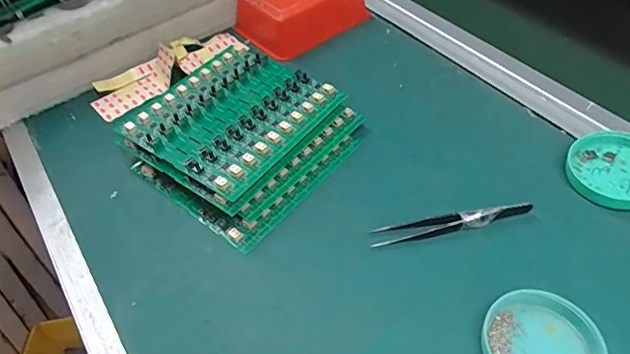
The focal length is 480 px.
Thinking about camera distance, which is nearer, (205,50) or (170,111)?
(170,111)

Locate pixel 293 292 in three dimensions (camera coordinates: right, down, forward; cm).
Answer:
(-1.5, 7.7, 32.0)

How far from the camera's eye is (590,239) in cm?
33.6

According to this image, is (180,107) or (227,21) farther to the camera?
(227,21)

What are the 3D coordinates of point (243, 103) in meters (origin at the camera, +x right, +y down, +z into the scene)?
(-0.060, -0.062, 0.403)

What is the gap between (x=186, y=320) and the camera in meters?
0.309

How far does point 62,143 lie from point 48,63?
0.076 meters

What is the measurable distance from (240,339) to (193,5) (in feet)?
1.240

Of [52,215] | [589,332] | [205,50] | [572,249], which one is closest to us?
[589,332]

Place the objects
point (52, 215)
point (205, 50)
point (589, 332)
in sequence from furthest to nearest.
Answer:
point (205, 50) > point (52, 215) > point (589, 332)

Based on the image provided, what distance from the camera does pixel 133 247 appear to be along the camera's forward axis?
0.357 metres

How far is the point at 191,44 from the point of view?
52.7 centimetres

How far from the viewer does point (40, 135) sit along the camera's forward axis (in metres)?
0.447

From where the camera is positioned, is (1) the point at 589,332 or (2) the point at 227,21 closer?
(1) the point at 589,332

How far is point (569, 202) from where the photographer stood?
0.356m

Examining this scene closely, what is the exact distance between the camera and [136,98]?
474 millimetres

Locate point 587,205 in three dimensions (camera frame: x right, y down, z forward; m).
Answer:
(0.200, 0.021, 0.354)

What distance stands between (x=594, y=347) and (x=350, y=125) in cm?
23.7

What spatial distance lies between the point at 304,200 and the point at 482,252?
13.4cm

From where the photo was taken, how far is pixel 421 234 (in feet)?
1.115

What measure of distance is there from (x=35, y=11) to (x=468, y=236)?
42.5 centimetres

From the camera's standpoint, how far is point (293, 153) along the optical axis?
37.6 centimetres

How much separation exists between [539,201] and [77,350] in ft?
3.461
